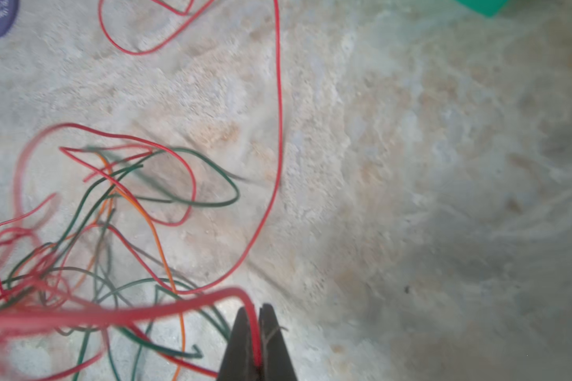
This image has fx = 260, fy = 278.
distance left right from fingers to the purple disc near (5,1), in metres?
left: 0.253
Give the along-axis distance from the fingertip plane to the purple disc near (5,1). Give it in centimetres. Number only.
24.5
